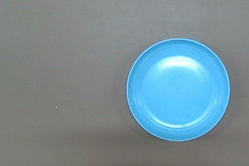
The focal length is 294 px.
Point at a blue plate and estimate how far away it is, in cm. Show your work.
Pixel: (178, 88)
Edges: (126, 90), (230, 90)
Span in pixels = 230 - 126 = 104 px
True span ≈ 19.9 cm
Distance from the camera = focal length × true span / span in pixels = 294 × 19.9 / 104 = 56.3 cm
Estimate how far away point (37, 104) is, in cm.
58.8
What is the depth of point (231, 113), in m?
0.593
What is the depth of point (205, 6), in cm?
56.1
